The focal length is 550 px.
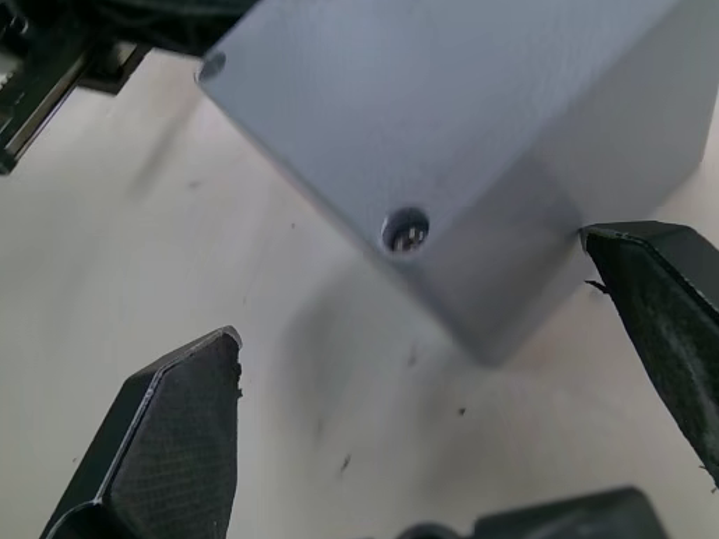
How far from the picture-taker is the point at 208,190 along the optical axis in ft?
0.615

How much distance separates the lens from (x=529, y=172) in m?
0.077

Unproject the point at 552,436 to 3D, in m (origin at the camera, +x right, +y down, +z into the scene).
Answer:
(0.039, 0.034, 0.111)

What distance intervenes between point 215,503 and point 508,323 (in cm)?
6.0

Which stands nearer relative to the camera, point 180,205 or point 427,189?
point 427,189

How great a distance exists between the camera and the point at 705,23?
81 millimetres

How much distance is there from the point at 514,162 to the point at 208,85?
60mm

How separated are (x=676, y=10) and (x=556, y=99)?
2.1 cm

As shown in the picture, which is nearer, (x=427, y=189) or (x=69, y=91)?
(x=427, y=189)

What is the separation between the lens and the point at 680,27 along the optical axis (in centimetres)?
7.8

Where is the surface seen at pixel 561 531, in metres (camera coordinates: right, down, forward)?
(0.017, 0.022, 0.045)

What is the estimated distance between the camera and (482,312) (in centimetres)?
9.6

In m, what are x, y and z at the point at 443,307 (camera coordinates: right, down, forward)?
(0.014, 0.006, 0.090)

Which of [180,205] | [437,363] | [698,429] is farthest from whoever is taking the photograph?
[180,205]

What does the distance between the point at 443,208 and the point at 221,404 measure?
0.050 m

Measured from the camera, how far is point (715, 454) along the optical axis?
2.78 inches

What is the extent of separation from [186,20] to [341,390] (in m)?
0.094

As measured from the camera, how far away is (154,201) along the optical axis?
19.5 centimetres

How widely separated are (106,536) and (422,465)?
7.0cm

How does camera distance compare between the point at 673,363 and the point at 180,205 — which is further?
the point at 180,205

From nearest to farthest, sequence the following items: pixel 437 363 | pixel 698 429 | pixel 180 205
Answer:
pixel 698 429, pixel 437 363, pixel 180 205

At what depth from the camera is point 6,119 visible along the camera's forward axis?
5.21 inches

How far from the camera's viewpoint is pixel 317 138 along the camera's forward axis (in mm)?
88
